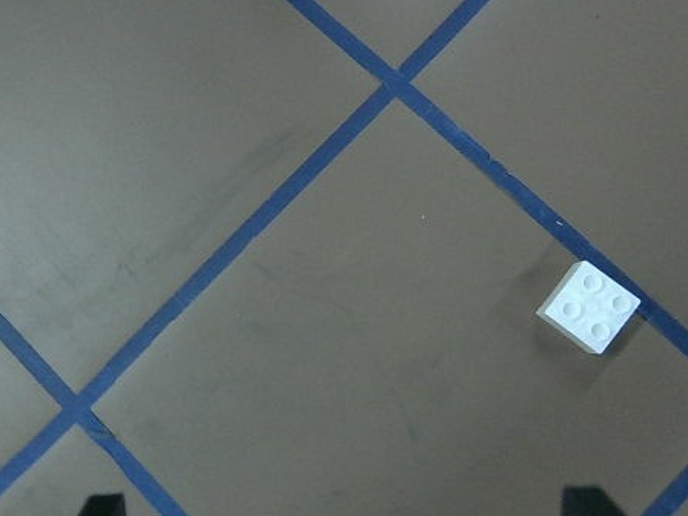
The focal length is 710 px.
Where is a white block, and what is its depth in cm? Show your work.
Location: (588, 306)
Edge pixels: (558, 284), (620, 330)
Size in the image = sqrt((620 - 558)^2 + (330 - 284)^2) = 77 px
Actual size: about 3.4 cm
Depth = focal length * actual size / size in the image = 710 * 3.4 / 77 = 31.4 cm
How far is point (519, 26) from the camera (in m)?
0.371
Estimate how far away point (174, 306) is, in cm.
37.3
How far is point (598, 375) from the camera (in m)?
0.348
